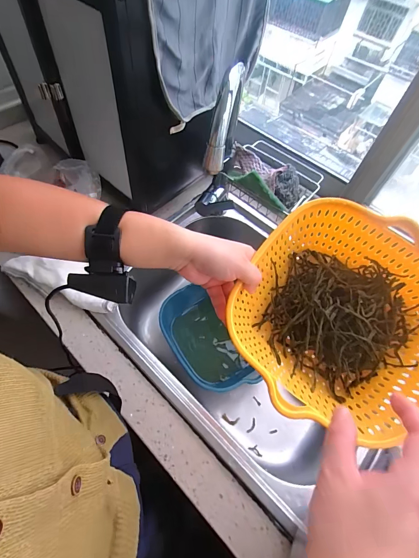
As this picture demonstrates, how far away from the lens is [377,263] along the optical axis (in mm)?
413

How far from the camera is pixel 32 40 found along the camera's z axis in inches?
21.24

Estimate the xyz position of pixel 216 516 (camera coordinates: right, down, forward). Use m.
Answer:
(0.008, 0.335, 0.454)

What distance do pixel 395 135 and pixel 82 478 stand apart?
616 mm

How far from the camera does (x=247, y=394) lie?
2.432 ft

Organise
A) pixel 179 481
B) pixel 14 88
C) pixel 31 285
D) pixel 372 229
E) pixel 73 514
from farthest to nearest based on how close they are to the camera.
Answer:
pixel 14 88 > pixel 31 285 > pixel 179 481 > pixel 372 229 > pixel 73 514

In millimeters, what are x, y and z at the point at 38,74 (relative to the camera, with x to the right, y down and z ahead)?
(-379, -454, 630)

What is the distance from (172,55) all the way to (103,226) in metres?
0.303

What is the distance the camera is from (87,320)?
0.572 meters

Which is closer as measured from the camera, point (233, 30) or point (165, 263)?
point (165, 263)

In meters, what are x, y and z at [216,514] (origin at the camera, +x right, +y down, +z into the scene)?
(0.008, 0.334, 0.454)

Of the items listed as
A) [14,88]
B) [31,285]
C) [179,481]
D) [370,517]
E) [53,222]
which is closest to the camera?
[370,517]

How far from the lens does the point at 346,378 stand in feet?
1.357

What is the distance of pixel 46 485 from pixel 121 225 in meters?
0.219

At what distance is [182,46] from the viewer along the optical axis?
0.437 m

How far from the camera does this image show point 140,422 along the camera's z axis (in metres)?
0.500

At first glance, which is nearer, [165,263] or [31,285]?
[165,263]

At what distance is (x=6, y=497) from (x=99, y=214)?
233 mm

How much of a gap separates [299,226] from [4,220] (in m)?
0.340

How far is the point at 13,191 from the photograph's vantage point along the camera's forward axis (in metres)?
0.285

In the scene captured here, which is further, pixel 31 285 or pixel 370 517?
pixel 31 285

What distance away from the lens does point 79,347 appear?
0.546m

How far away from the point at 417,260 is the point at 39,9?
2.154 feet
